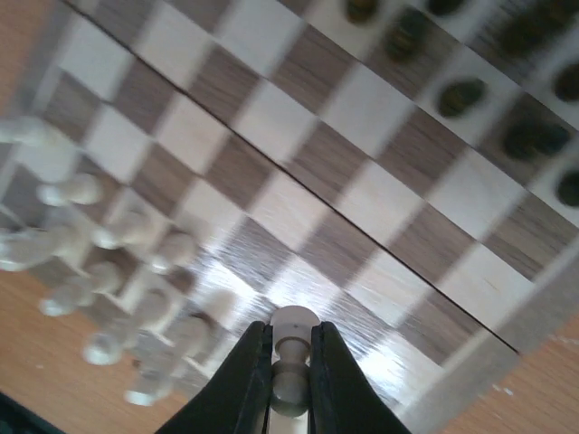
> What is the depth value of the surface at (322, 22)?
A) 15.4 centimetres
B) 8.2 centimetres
A)
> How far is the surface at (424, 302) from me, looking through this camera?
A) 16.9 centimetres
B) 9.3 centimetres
A)
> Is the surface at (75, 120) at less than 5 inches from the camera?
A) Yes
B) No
B)
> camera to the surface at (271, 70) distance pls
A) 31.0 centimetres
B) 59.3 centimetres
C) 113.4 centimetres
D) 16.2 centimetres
D)
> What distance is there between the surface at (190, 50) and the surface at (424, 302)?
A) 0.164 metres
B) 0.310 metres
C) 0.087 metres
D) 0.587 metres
A)
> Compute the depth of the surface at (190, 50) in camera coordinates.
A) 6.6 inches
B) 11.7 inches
A)
